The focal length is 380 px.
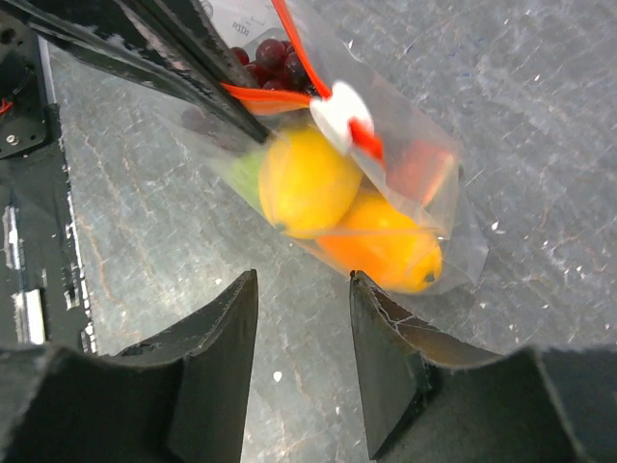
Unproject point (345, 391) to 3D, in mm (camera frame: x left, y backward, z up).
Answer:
(-30, -300, -127)

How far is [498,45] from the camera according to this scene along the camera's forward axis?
0.373 meters

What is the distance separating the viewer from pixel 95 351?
335 millimetres

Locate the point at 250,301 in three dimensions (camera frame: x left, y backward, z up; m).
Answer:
(0.019, -0.123, -0.022)

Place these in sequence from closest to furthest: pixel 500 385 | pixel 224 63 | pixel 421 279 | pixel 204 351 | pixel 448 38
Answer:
pixel 500 385 < pixel 204 351 < pixel 224 63 < pixel 421 279 < pixel 448 38

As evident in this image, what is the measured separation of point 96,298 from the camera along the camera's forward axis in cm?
34.9

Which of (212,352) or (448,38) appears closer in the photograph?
(212,352)

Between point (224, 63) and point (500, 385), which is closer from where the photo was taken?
point (500, 385)

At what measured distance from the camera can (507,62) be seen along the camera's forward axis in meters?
0.367

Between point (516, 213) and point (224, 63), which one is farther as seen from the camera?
point (516, 213)

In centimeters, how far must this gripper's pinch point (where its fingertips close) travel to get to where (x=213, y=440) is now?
7.9

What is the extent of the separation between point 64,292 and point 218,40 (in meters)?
0.341

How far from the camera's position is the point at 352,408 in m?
0.296

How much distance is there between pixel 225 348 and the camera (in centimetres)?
8.6

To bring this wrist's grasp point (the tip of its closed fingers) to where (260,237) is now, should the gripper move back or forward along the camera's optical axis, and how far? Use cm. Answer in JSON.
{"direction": "forward", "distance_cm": 19.7}

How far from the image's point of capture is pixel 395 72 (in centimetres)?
37.9

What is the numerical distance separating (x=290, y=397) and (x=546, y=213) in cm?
26.6

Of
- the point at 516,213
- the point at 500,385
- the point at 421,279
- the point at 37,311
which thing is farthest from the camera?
the point at 37,311

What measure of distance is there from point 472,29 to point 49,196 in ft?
1.543

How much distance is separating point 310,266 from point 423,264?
0.120 meters

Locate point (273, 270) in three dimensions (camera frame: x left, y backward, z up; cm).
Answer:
(3.1, -33.6, -3.4)

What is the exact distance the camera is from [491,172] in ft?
1.105

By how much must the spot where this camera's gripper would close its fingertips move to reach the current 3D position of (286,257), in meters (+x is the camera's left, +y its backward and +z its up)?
(0.017, -0.188, -0.005)

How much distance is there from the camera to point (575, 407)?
3.1cm

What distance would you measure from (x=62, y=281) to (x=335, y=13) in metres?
0.395

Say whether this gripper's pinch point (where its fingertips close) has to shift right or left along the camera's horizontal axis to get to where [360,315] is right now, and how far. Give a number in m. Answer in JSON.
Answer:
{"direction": "right", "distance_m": 0.018}
